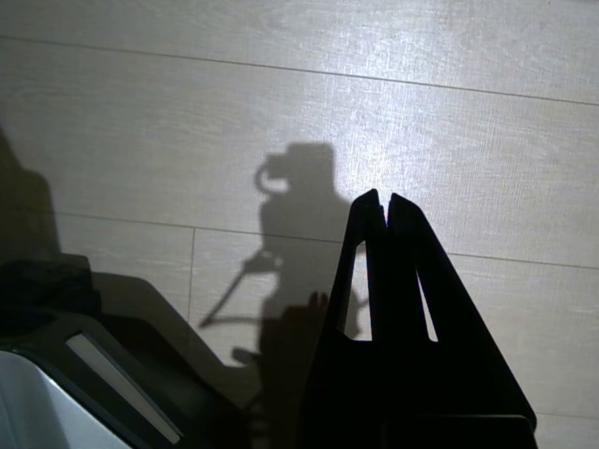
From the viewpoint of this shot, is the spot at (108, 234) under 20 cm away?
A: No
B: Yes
A
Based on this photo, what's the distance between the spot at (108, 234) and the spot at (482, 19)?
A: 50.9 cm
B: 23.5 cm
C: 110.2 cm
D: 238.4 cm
A
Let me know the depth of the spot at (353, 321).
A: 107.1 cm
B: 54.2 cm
B
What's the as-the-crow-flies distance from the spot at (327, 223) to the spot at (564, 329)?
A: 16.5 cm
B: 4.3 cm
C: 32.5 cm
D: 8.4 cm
C
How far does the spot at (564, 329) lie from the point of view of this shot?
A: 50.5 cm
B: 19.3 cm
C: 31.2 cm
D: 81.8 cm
A
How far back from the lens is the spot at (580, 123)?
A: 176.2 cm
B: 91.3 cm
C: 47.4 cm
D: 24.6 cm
C
